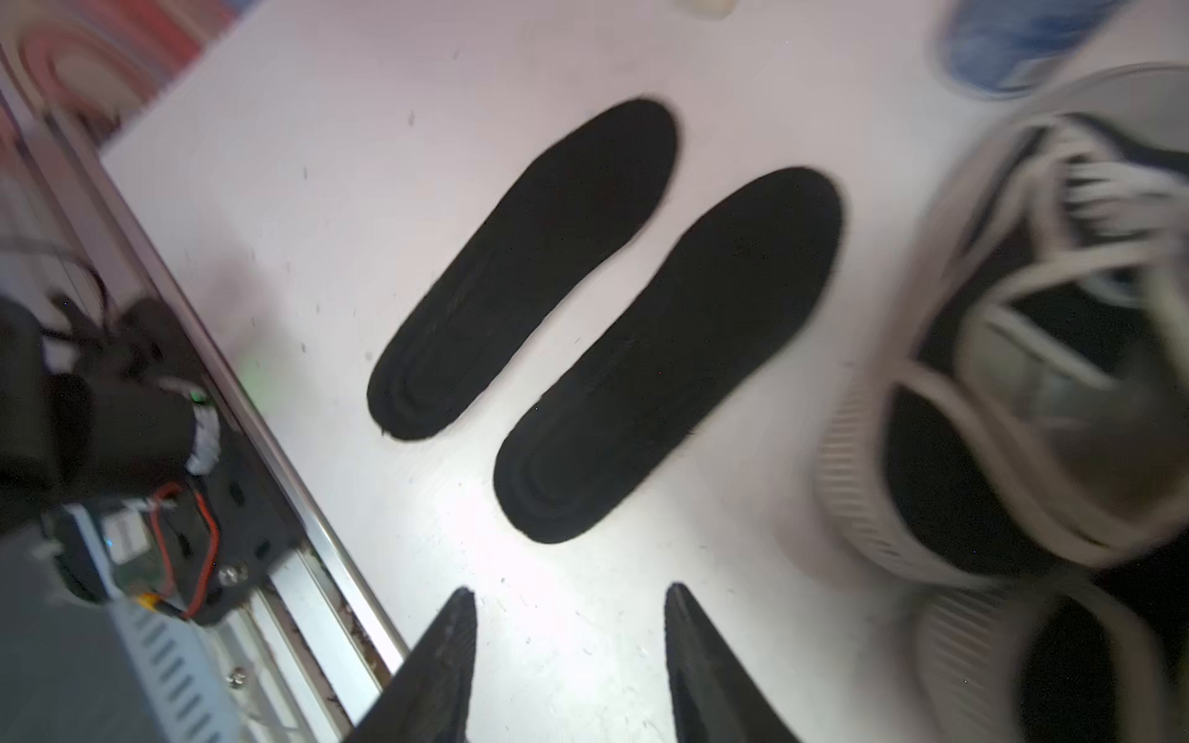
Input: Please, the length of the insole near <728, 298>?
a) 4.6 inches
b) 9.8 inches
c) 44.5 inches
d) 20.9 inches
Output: b
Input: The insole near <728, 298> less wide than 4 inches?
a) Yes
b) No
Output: a
